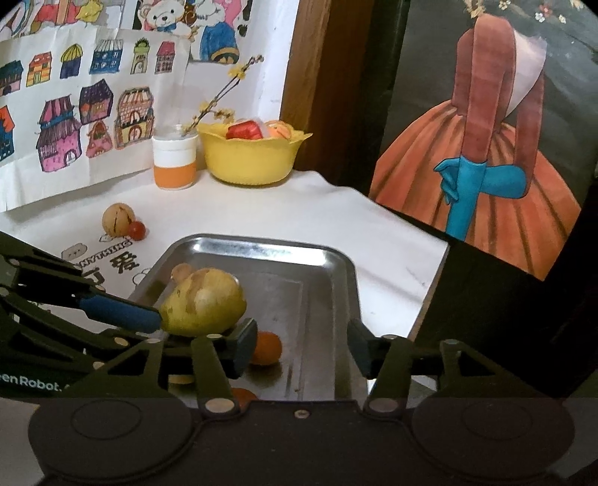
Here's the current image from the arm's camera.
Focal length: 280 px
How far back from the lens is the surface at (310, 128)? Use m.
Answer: Roughly 0.569 m
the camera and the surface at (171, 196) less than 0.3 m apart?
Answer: Nope
